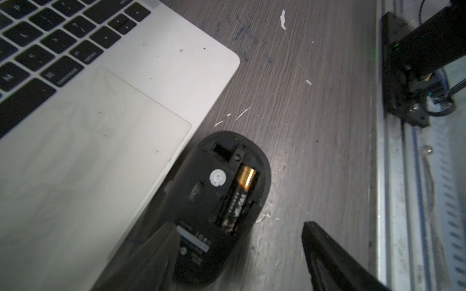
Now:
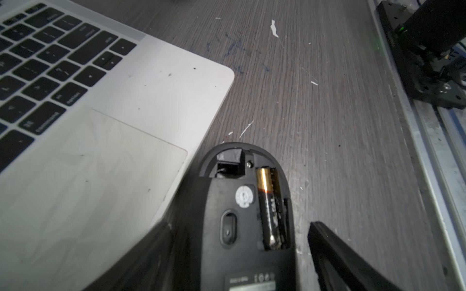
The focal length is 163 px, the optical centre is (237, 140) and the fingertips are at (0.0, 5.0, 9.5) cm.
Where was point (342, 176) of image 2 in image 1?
[313, 166]
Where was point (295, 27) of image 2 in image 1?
[303, 23]
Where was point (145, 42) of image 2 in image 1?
[159, 11]
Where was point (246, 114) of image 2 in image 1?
[244, 100]
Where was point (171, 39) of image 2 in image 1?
[183, 11]
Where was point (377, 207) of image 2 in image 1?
[334, 193]
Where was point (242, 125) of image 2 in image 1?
[240, 109]
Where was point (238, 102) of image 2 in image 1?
[240, 87]
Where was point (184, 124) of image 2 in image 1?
[190, 100]
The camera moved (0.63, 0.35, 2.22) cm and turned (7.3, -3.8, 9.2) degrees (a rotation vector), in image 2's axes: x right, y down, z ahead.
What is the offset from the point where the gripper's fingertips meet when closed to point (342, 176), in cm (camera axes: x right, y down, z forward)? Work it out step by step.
In image 1: (313, 166)
Lens distortion: small
Without the rotation = (313, 166) rotated by (-7.3, 3.8, -9.2) degrees = (334, 175)
Parallax in x = 334 - 342 = -8 px, too small to triangulate
Depth ≈ 13.6 cm
Right of the camera = (x - centre x) × depth / focal length = (342 - 237) × 13.6 / 163 = 8.8 cm
Down from the camera = (y - centre y) × depth / focal length = (176 - 140) × 13.6 / 163 = 3.0 cm
Offset = (right, down, depth) - fingertips = (8.8, 3.0, 13.6) - (0.0, 5.0, 9.5) = (8.8, -2.0, 4.1) cm
Would closing now pinch that exact spot? no
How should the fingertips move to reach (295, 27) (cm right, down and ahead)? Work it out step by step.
In image 1: (303, 23)
Lens distortion: small, but non-square pixels can throw off triangulation
Depth ≈ 21.6 cm
Right of the camera ≈ 7.8 cm
Down from the camera ≈ -14.0 cm
Offset = (right, down, depth) - fingertips = (7.8, -14.0, 21.6) - (0.0, 5.0, 9.5) = (7.8, -19.0, 12.1) cm
Would closing now pinch that exact spot? no
